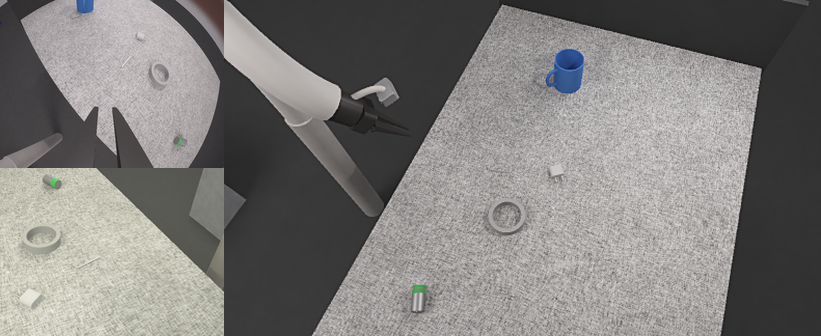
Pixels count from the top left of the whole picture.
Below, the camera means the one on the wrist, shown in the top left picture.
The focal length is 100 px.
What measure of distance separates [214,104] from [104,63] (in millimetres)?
762

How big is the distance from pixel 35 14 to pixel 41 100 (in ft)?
2.707

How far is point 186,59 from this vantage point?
467 millimetres

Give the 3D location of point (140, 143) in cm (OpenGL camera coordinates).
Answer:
(10.2, -20.2, -30.3)

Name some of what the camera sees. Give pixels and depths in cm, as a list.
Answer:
- plug (140,36): 41.1 cm
- battery (180,141): 29.5 cm
- mug (87,6): 38.9 cm

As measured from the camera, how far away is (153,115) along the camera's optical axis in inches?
13.33

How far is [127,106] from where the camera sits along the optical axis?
330 millimetres

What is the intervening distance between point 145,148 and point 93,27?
20.77 inches

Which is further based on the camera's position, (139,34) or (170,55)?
(170,55)

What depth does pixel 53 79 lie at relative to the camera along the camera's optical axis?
310mm

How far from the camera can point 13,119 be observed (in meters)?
0.725

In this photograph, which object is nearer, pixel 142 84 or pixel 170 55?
pixel 142 84

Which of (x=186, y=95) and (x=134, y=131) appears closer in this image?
(x=134, y=131)

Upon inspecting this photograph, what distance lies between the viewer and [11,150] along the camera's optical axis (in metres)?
0.598

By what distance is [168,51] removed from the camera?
446 mm

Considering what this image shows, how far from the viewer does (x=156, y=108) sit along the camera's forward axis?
0.348 metres

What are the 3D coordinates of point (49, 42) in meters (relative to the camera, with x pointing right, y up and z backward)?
(-0.259, 0.177, -0.346)

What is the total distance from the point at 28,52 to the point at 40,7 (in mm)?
873
